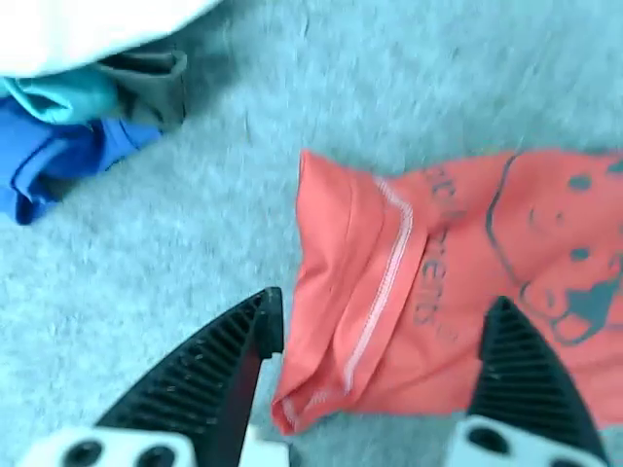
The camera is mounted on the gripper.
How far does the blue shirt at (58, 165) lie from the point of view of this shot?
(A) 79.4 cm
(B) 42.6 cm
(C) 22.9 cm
C
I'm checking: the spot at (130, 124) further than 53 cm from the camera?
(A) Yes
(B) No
B
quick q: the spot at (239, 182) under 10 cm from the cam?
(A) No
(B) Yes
A
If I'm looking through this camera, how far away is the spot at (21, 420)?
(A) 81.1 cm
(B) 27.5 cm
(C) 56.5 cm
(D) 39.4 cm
B
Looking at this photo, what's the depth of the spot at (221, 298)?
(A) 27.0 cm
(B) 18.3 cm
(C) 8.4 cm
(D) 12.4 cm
A
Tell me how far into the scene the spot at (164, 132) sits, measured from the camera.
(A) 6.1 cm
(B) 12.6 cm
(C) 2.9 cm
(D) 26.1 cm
D
